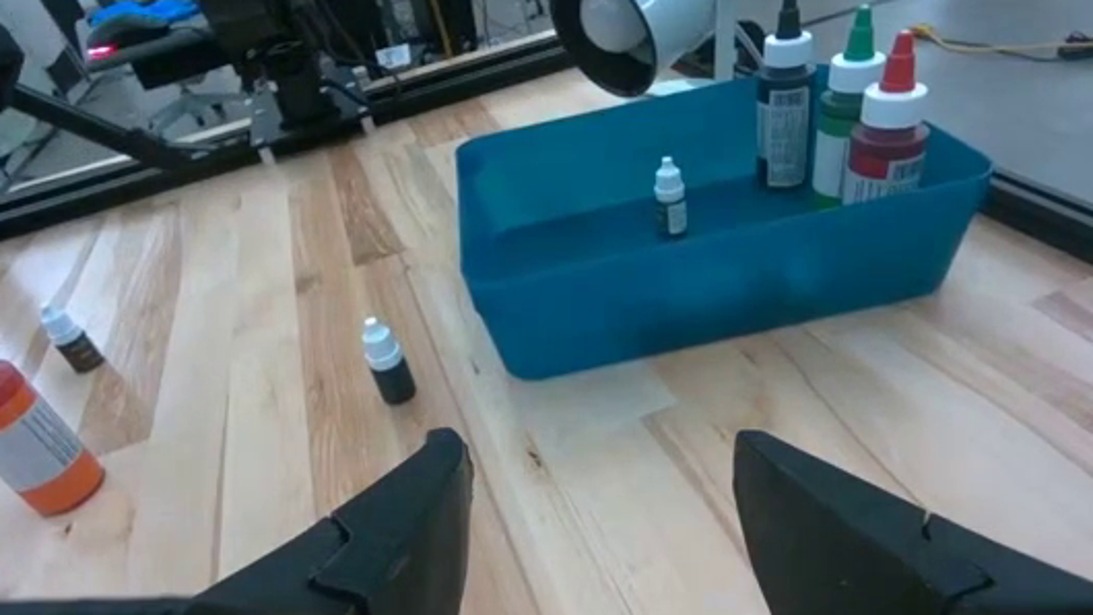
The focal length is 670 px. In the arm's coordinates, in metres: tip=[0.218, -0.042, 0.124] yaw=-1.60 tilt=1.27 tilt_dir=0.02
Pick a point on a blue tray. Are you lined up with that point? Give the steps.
Blue tray: pixel (704, 275)
Spot straight below the gripper: below the image
Error right in the image ~ 0.053 m
Error up in the image ~ 0.191 m
Image right, in the arm's axes = (cos(yaw), sin(yaw)) = (cos(-1.60), sin(-1.60)) = (-0.029, -1.000)
Image up, in the arm's axes = (-sin(yaw), cos(yaw)) = (1.000, -0.029)
Move = error right * image right + error up * image up = 0.053 * (-0.029, -1.000) + 0.191 * (1.000, -0.029) = (0.189, -0.059) m
Goal = tip + move = (0.218, -0.042) + (0.189, -0.059) = (0.407, -0.101) m
Distance to move = sqrt(0.189**2 + (-0.059)**2) = 0.198 m
Lined up (within 0.02 m)? 0.198 >= 0.02, so no
